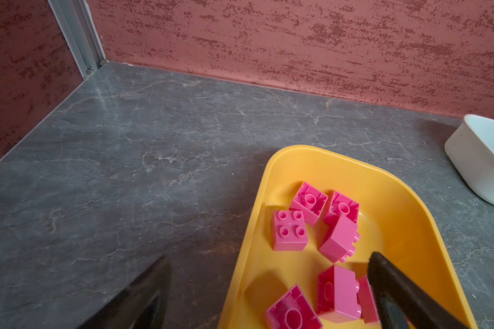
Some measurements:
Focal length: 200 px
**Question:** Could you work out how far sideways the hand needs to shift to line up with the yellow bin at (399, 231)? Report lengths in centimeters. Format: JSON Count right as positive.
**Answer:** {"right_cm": 13.9}

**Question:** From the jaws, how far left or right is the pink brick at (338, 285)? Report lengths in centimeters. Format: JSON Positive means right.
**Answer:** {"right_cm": 5.5}

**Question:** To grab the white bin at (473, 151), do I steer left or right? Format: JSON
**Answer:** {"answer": "right"}

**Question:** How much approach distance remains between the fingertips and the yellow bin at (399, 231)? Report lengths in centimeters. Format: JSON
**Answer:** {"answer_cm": 9.0}

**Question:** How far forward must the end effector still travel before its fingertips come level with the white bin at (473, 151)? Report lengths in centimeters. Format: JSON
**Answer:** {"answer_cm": 22.3}

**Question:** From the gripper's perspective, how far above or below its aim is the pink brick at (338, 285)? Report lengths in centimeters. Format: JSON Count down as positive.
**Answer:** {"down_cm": 7.3}

